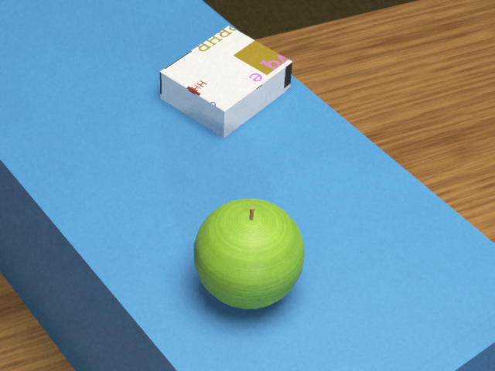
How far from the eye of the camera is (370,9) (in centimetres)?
247.9

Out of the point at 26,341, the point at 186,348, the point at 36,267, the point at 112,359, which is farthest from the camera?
the point at 26,341

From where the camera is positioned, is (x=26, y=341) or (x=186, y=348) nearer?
(x=186, y=348)

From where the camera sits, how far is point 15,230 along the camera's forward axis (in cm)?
80.8

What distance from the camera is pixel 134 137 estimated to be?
77.5cm

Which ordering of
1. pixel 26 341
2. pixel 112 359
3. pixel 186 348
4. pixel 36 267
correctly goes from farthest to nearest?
pixel 26 341
pixel 36 267
pixel 112 359
pixel 186 348

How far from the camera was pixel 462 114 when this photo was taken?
1.096m

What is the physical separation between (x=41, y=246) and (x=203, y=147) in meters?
0.146

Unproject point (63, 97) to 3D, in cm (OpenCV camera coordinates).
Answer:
(-14.8, -7.2, 80.4)

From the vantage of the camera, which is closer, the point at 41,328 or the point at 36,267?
the point at 36,267

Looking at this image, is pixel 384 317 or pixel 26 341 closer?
pixel 384 317

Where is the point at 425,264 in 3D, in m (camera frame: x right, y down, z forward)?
(0.125, 0.056, 0.697)

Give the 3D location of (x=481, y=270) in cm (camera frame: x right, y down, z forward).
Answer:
(16.4, 6.0, 69.5)

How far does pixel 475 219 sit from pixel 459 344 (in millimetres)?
355

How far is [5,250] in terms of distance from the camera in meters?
0.863

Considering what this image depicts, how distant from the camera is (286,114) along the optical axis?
80.1 centimetres

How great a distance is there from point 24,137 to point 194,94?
0.445 feet

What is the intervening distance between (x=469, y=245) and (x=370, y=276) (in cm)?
8.0

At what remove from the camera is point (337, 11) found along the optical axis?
2.469 m

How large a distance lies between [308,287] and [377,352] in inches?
2.62

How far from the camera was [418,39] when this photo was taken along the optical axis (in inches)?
46.69

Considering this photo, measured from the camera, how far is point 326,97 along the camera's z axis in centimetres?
110.6

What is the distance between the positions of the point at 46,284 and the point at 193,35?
0.814 feet
